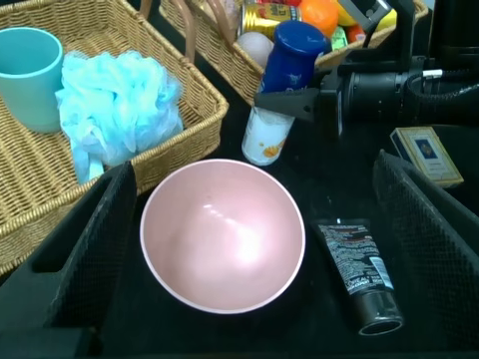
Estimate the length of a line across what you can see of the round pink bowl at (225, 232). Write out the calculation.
True size ≈ 14.7 cm
Edge pixels: (165, 179), (280, 293)
Size in pixels = sqrt((280 - 165)^2 + (293 - 179)^2) = 162 px
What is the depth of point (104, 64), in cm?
31.5
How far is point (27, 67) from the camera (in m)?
0.362
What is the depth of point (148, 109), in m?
0.315
